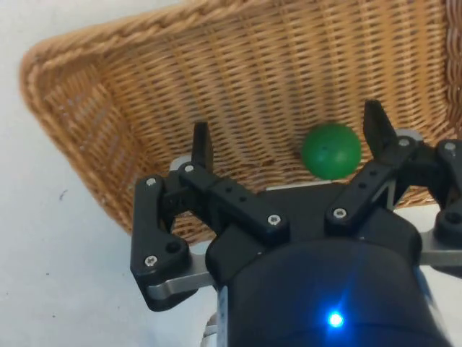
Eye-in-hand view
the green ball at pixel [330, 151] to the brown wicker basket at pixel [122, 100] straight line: 6.3 inches
